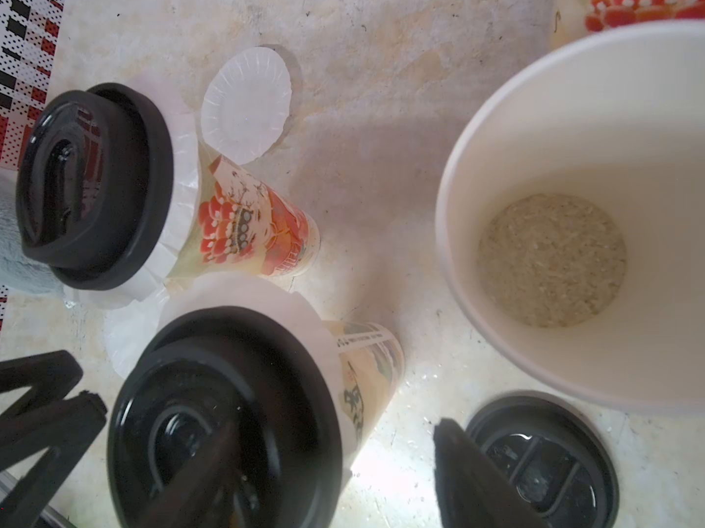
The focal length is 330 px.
delta to the cup seen at (651, 122) (gripper frame) (cm) = right: 9.8, up: 7.9, forward: 4.8
the paper plate seen at (246, 105) in-plane gripper correction (cm) = left: 9.5, up: 7.1
